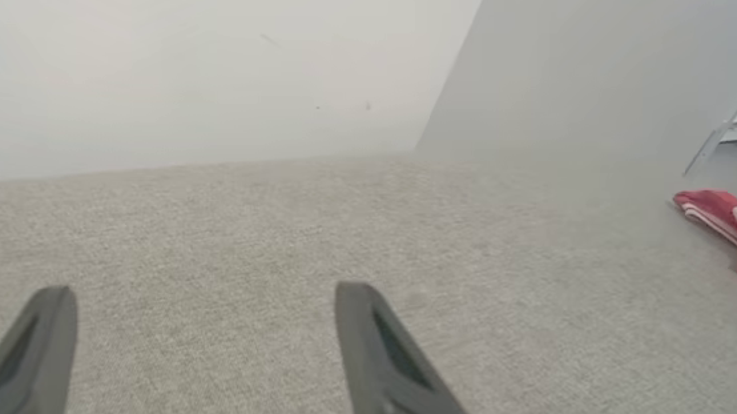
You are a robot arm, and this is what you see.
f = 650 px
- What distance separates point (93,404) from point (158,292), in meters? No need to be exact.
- 0.06 meters.
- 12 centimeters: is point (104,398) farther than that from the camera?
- Yes.
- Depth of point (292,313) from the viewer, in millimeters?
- 240 millimeters.
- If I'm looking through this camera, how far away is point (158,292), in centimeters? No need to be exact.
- 22 centimeters.
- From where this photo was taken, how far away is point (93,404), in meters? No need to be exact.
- 0.17 meters.
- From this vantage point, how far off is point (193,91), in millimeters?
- 525 millimeters.
